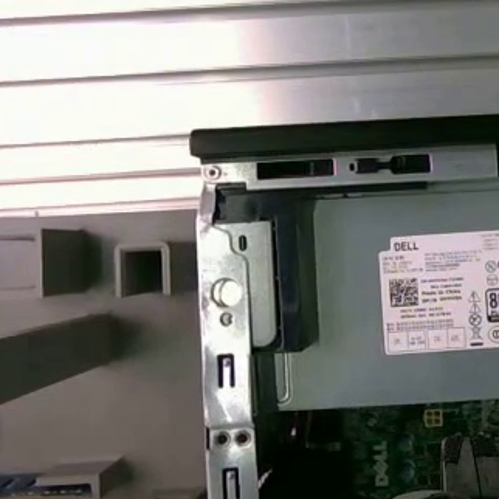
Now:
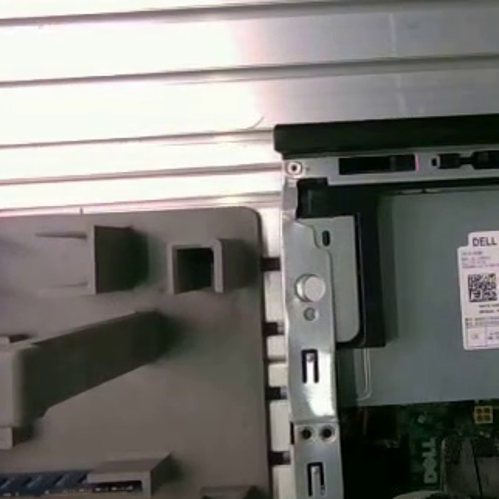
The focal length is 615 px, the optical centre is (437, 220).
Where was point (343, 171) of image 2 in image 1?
[261, 175]
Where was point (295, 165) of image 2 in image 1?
[213, 169]
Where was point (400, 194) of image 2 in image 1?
[322, 199]
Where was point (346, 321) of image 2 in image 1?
[262, 326]
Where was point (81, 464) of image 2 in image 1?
[33, 467]
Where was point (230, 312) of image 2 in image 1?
[181, 314]
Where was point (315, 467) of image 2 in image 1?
[230, 472]
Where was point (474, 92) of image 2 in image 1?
[429, 94]
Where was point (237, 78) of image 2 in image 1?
[192, 80]
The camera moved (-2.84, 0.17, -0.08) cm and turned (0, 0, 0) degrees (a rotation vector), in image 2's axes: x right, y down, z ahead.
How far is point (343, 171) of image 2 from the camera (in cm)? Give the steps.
Match in image 1: (261, 175)
Lens distortion: small
Corrected for the turn = (261, 175) rotated by (0, 0, 0) degrees = (261, 175)
Shift in x = 261 − 343 = -82 px
Pixels from centre = 261 − 437 = -176 px
Depth = (focal length × move right − pixels from centre × move ahead) ÷ shift = (615 × (-2.84) − (-176) × (-0.08)) ÷ (-82) = (-1746.6 − 14.08) ÷ (-82) = -1760.68 ÷ (-82) = 21.5 cm
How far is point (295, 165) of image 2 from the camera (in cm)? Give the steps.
Match in image 1: (213, 169)
Lens distortion: small
Corrected for the turn = (213, 169) rotated by (0, 0, 0) degrees = (213, 169)
Shift in x = 213 − 295 = -82 px
Pixels from centre = 213 − 437 = -224 px
Depth = (focal length × move right − pixels from centre × move ahead) ÷ shift = (615 × (-2.84) − (-224) × (-0.08)) ÷ (-82) = (-1746.6 − 17.92) ÷ (-82) = -1764.52 ÷ (-82) = 21.5 cm
